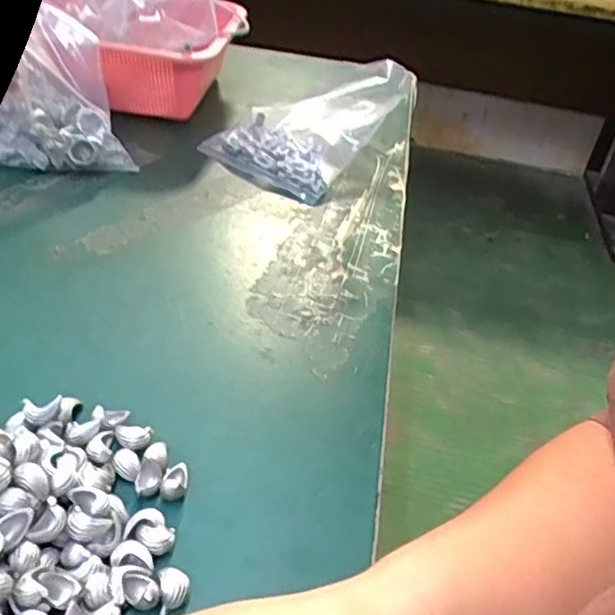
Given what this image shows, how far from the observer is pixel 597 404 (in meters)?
1.472

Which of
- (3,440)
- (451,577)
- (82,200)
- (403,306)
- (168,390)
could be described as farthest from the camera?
(403,306)

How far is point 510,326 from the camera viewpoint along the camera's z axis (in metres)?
1.663

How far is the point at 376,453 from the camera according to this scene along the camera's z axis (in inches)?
14.06

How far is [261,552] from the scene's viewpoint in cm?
30.3

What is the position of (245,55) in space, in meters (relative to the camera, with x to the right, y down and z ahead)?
(-0.075, -0.302, 0.770)

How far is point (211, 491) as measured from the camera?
0.326 metres

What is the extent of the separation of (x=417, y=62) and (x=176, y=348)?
1.575 metres

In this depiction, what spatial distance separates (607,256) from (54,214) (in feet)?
5.776

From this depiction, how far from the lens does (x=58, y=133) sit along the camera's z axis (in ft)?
1.758

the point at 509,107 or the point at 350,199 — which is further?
the point at 509,107

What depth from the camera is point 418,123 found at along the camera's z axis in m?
2.158

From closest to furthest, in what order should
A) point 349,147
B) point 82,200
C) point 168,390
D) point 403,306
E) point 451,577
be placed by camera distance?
point 451,577, point 168,390, point 82,200, point 349,147, point 403,306

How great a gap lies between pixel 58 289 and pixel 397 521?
886 millimetres

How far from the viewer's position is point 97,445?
329 mm

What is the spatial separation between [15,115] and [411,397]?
103.5 cm

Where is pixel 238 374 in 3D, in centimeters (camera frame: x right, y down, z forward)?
(-4.3, 4.1, 39.5)

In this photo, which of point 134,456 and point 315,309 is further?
point 315,309

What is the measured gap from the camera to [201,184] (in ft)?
1.861

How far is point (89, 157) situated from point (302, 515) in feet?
1.236

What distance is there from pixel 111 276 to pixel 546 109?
6.410 feet

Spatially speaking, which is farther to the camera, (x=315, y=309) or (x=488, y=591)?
(x=315, y=309)

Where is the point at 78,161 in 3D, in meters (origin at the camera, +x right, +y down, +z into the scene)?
(-0.197, -0.125, 0.550)
